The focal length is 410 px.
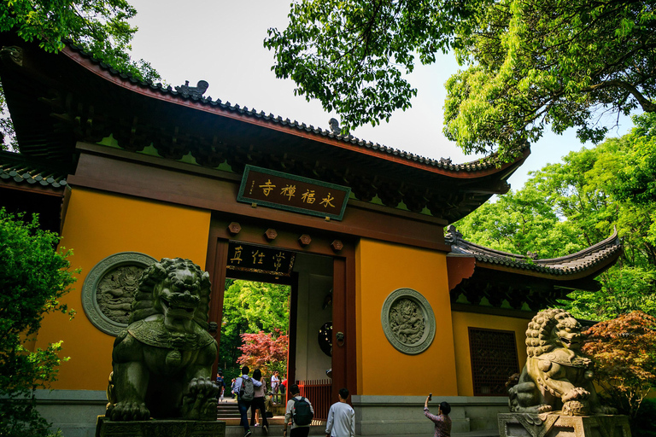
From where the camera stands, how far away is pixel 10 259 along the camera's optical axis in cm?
341

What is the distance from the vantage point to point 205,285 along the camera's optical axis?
3.02 m

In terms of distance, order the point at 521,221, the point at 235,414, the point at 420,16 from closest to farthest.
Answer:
1. the point at 420,16
2. the point at 235,414
3. the point at 521,221

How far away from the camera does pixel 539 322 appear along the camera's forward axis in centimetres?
468

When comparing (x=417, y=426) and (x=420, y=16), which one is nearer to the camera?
(x=420, y=16)

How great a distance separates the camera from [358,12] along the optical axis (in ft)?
16.9

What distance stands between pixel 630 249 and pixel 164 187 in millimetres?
15844

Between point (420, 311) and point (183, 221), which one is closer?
point (183, 221)

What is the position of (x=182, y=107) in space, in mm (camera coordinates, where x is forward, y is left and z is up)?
(5770, 2031, 1555)

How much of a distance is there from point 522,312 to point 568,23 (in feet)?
19.1

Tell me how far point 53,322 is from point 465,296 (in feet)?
23.5

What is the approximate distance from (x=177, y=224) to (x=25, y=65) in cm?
265

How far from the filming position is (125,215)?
5734 millimetres

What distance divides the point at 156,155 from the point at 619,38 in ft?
23.9

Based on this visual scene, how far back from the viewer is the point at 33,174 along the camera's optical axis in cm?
525

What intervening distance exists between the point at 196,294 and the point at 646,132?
13713 mm

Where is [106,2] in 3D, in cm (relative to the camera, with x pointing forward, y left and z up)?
(977, 524, 512)

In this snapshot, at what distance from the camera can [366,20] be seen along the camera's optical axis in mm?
5242

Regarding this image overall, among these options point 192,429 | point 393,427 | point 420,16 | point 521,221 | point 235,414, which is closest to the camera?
point 192,429

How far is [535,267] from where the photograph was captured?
328 inches

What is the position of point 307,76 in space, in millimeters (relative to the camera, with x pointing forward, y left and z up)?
(5379, 272, 1849)

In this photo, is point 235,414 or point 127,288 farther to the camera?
point 235,414

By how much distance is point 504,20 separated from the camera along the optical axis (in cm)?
840
